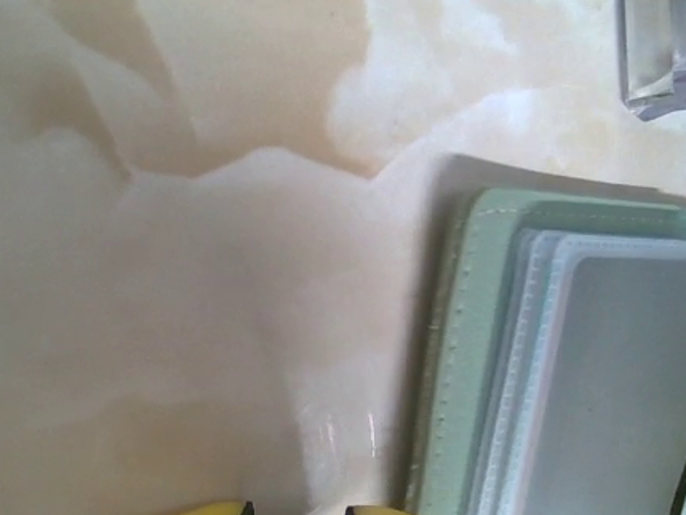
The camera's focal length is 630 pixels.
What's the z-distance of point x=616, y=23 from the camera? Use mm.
About 113 millimeters from the camera.
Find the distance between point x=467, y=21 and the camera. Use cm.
About 9.5 centimeters.
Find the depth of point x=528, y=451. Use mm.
The camera is 110 millimeters from point x=528, y=451.
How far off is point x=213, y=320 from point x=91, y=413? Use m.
Just about 0.019 meters.
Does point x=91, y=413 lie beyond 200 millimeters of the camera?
no
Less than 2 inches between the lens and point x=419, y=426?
no
